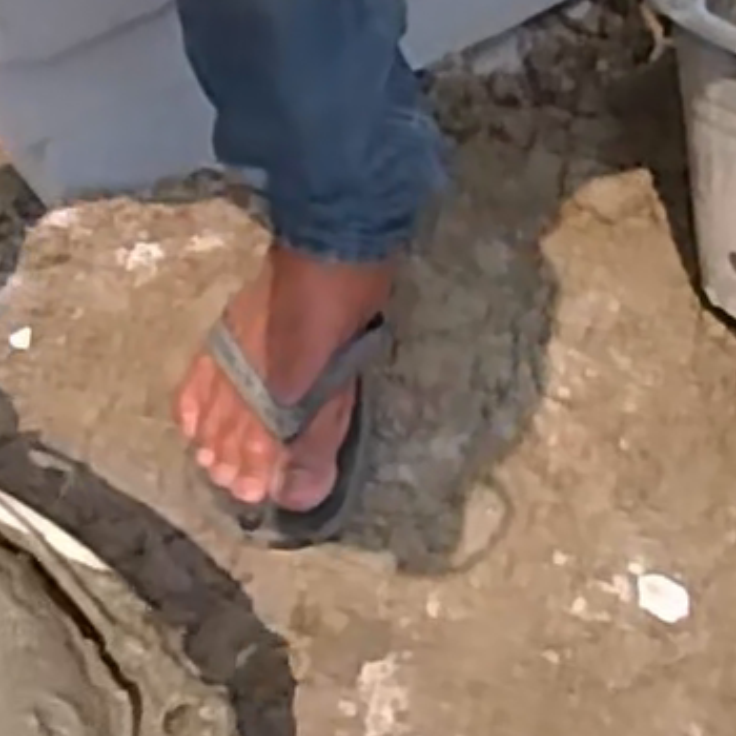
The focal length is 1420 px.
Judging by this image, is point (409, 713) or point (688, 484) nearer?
point (409, 713)

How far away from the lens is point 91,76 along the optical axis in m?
0.946

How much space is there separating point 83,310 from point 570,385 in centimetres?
31.6

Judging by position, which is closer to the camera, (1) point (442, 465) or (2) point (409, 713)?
(2) point (409, 713)

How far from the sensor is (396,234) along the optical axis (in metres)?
0.810

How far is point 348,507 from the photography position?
765mm

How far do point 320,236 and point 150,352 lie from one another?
14.5cm

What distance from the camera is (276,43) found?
668mm

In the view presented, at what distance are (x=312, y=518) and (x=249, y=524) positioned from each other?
34 millimetres

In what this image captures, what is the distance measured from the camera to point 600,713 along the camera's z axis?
71.3cm

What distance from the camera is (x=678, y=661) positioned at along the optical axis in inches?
28.92

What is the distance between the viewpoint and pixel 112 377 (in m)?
0.864

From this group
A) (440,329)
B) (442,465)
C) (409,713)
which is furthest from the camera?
(440,329)

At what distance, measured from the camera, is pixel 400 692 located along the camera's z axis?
2.330 feet

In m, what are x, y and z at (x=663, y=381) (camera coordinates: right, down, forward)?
(0.184, 0.009, 0.877)

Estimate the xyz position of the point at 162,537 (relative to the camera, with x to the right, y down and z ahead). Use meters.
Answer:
(-0.110, 0.091, 0.771)

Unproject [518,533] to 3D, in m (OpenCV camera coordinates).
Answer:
(0.084, 0.092, 0.792)

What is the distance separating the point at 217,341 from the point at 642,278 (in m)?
0.293

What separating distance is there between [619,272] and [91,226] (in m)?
0.354

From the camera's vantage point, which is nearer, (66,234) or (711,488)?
(711,488)

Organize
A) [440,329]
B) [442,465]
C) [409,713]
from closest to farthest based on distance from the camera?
[409,713] < [442,465] < [440,329]

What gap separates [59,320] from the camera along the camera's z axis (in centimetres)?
92.0

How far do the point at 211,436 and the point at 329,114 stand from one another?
0.616 ft
